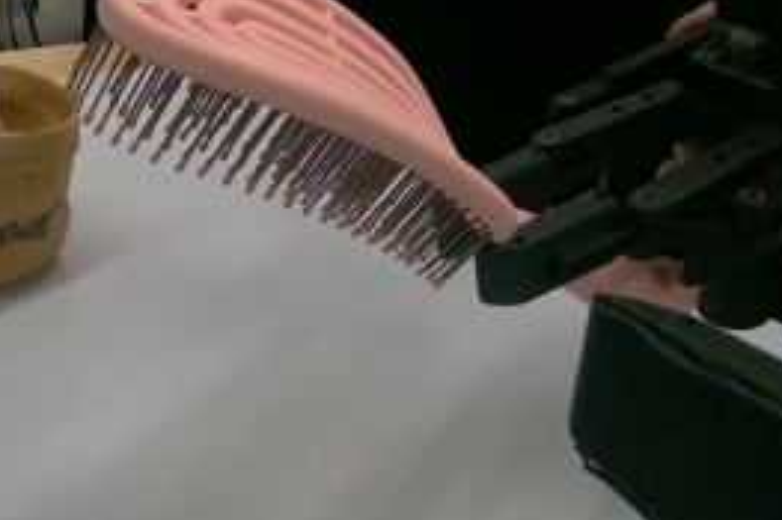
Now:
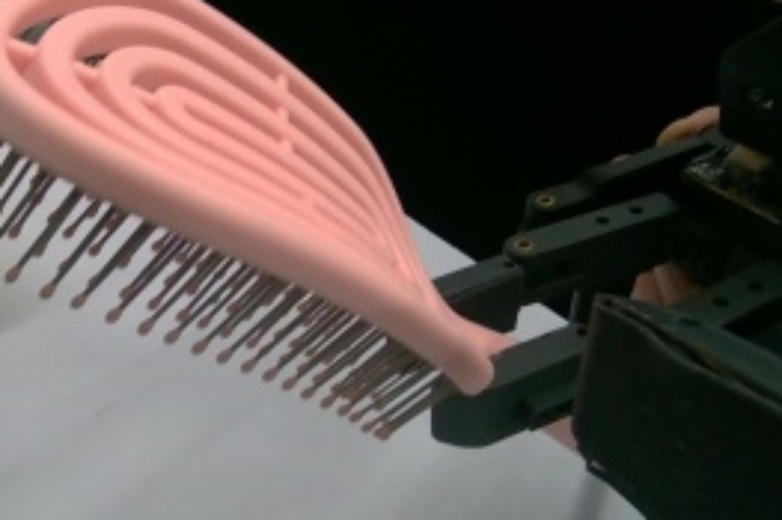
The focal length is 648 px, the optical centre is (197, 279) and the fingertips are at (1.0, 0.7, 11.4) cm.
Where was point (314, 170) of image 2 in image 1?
[361, 78]
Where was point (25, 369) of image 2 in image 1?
[121, 297]
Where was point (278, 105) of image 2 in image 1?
[327, 32]
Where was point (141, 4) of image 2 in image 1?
out of view
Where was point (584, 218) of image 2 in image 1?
[602, 109]
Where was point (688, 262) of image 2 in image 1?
[698, 138]
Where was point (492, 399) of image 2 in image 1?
[526, 257]
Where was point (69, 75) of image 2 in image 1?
[180, 15]
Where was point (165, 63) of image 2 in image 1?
[241, 5]
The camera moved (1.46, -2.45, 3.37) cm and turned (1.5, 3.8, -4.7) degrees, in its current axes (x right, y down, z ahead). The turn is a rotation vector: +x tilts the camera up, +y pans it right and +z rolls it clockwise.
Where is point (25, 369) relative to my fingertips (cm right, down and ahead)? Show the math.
In image 1: (121, 297)
Lens distortion: small
Without the rotation = (121, 297) rotated by (-1.5, -3.8, 4.7) degrees = (75, 306)
Shift in y = 306 − 369 = -63 px
Pixels from centre = 306 − 279 = 27 px
Depth = (focal length × move down − pixels from centre × move ahead) / shift = (648 × (-2.45) − 27 × 3.37) / (-63) = (-1587.6 − 90.99) / (-63) = -1678.59 / (-63) = 26.6 cm
Right of the camera = (x − centre x) × depth / focal length = (25 − 197) × 26.6 / 648 = -7.1 cm
Down from the camera = (y − centre y) × depth / focal length = (369 − 279) × 26.6 / 648 = 3.7 cm
Offset = (right, down, depth) − fingertips = (-7.1, 3.7, 26.6) − (1.0, 0.7, 11.4) = (-8.1, 3.0, 15.2) cm
Between the fingers? no
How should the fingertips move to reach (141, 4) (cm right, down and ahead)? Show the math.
In image 1: out of view, so can't triangulate
Depth ≈ 12.5 cm
Right of the camera = (x − centre x) × depth / focal length = (141 − 197) × 12.5 / 648 = -1.1 cm
Down from the camera = (y − centre y) × depth / focal length = (4 − 279) × 12.5 / 648 = -5.3 cm
Offset = (right, down, depth) − fingertips = (-1.1, -5.3, 12.5) − (1.0, 0.7, 11.4) = (-2.1, -6.0, 1.1) cm
Between the fingers? no
